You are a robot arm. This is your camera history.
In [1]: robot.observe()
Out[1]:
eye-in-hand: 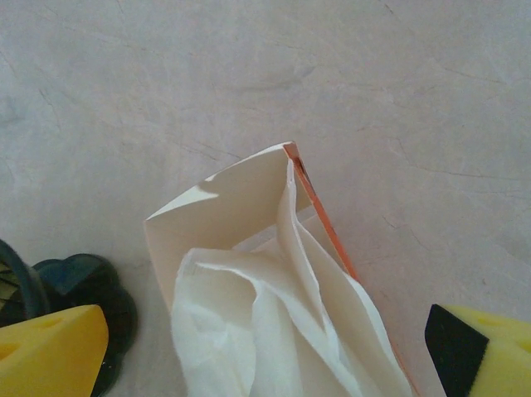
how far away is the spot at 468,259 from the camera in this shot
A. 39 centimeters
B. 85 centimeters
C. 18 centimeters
C

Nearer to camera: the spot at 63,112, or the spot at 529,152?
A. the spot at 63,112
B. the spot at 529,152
B

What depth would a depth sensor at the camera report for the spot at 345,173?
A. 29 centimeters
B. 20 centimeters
B

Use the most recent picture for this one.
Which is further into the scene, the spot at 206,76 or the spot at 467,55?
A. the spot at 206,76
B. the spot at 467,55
A

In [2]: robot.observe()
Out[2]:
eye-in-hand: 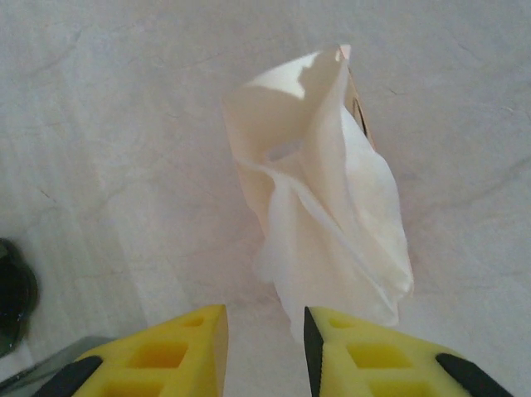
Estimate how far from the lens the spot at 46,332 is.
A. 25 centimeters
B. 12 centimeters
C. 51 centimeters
A

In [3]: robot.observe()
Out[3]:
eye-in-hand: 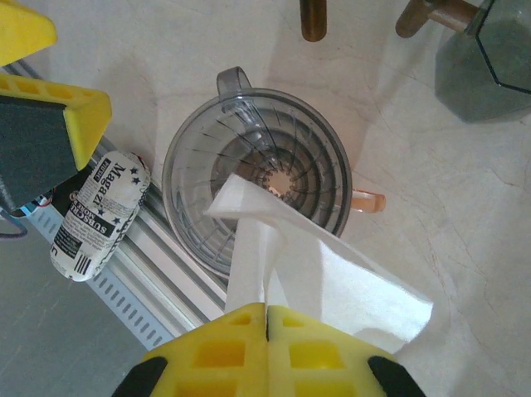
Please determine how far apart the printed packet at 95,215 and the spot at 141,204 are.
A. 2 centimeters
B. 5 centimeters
B

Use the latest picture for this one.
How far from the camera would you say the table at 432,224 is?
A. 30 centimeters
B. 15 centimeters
A

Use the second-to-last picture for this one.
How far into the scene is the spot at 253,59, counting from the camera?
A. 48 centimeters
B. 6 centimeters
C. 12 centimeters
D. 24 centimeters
D

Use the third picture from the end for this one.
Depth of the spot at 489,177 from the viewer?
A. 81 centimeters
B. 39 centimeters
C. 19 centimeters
C

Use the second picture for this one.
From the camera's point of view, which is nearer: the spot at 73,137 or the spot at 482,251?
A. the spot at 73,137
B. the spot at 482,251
B

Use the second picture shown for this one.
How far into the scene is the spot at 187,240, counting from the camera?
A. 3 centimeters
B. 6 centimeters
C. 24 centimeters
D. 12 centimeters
C

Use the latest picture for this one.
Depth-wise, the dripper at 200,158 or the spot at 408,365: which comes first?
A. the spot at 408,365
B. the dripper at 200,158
B

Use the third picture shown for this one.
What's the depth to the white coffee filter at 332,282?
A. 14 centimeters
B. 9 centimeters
A

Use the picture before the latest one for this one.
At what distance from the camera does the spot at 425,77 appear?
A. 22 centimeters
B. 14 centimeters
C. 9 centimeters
A

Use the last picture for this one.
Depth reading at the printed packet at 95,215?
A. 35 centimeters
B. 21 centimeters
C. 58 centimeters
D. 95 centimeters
A

